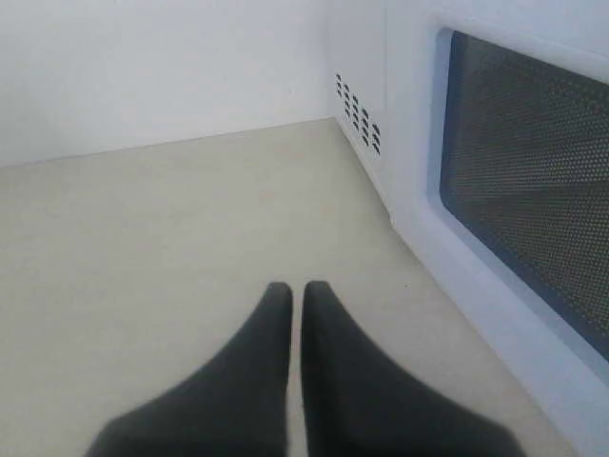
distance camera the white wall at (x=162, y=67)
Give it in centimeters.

The camera is 52.8 cm from the white wall at (x=162, y=67).

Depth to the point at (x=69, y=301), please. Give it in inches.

13.7 in, roughly.

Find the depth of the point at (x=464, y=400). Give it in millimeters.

Maybe 241 mm.

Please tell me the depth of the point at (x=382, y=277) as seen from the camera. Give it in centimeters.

32.6 cm or so.

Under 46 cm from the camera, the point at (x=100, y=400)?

Yes

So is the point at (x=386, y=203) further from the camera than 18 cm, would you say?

Yes

